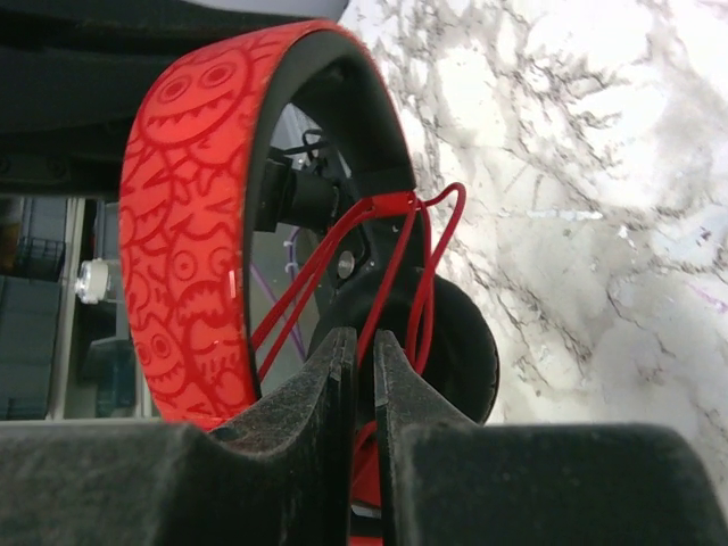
Work out how far point x=524, y=224 is from point x=187, y=472. Use inches. No need to be exact.
14 inches.
Work out how far point x=559, y=142 is from point x=18, y=39. Use inches. No need to be exact.
12 inches.
Work out how far point x=234, y=331 is from point x=9, y=40. Use inches. No need to be exact.
4 inches.
Tell me the distance from the viewpoint to point x=559, y=142. Use inches. No need to be exact.
14 inches.
Looking at this photo, is point x=187, y=472 or point x=518, y=216 farther from where the picture was taken?
Point x=518, y=216.
Estimate the camera's range to point x=18, y=39. Use inches. No need to be exact.
5 inches.
At what distance from the camera does point x=234, y=331 appear in inches? No need to be exact.
4 inches.
Would you say point x=524, y=224 lies more than 20 inches from where the camera is? Reply YES or NO.
NO.
